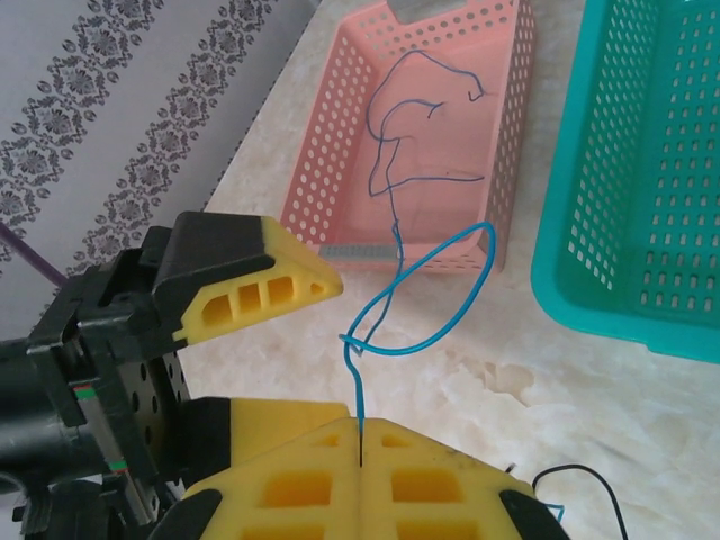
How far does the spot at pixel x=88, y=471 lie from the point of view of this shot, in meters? 0.153
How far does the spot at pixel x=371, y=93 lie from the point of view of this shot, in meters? 0.537
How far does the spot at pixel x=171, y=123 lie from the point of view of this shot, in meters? 0.659
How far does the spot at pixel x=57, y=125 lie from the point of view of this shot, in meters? 0.560
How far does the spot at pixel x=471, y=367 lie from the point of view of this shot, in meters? 0.363
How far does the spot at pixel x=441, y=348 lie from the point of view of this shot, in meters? 0.383
